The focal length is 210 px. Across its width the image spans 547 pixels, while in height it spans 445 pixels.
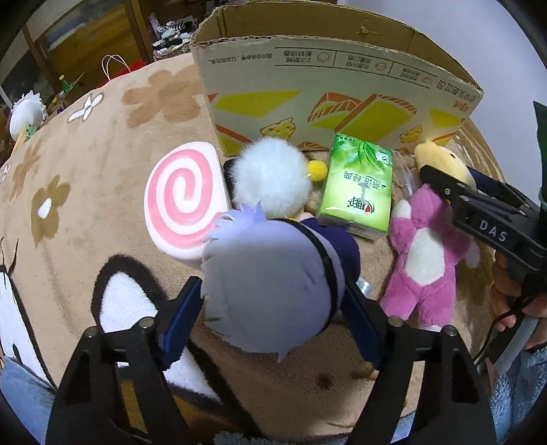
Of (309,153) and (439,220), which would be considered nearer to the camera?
(439,220)

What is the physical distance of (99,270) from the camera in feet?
0.462

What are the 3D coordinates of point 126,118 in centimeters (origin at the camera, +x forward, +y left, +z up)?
(20.5, 19.1, 14.0)

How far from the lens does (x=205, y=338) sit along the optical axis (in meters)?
0.130

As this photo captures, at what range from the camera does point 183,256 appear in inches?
4.04

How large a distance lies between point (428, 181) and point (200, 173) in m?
0.169

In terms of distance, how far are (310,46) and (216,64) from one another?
0.053m

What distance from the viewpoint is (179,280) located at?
0.467 feet

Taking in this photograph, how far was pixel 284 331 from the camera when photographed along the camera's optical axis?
8.1 cm

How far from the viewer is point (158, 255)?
0.486 ft

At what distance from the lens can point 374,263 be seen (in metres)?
0.152

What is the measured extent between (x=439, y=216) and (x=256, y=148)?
5.59 inches

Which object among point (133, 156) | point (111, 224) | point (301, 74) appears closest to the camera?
point (301, 74)

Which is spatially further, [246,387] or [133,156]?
[133,156]

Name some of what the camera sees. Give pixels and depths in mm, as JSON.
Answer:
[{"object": "rug", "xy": [102, 170], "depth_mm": 176}, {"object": "swirl cushion", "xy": [184, 202], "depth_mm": 109}, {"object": "green tissue pack", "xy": [355, 191], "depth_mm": 135}, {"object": "box", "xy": [325, 85], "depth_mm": 112}, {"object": "pink plush", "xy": [424, 253], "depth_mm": 120}, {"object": "white pompom", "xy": [269, 174], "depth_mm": 127}]

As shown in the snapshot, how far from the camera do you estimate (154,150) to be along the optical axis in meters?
0.184

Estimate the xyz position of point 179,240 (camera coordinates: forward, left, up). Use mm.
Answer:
(102, 47, -9)

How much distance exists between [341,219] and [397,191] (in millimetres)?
83
